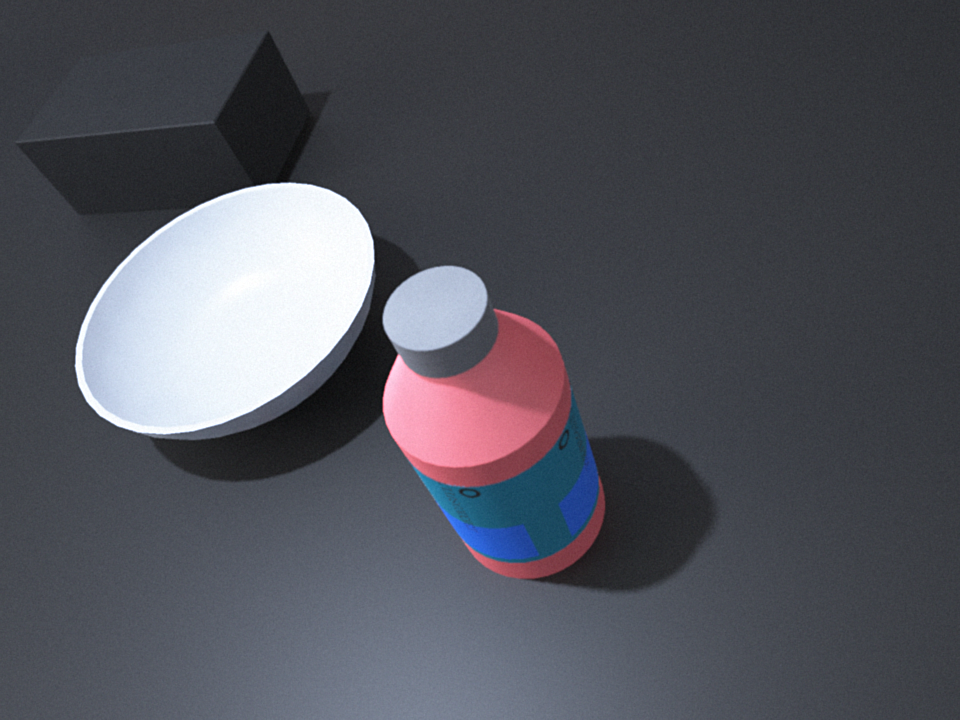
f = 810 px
Relative to the camera, the bottle at [491, 425] sits at a depth of 0.229 m.
The bowl at [229, 313] has a depth from the camera of 0.426 m.
The spot at pixel [87, 192] appears at a camera distance of 0.510 m.
The vector from the bottle at [491, 425] to the bowl at [229, 313] has a length of 0.243 m.
The spot at pixel [250, 201] lies at roughly 0.423 m from the camera.
The distance from the camera to the spot at pixel [552, 50] is 0.498 m.
The spot at pixel [170, 442] is at a depth of 0.389 m.
The scene depth at the spot at pixel [740, 430] is 0.313 m.
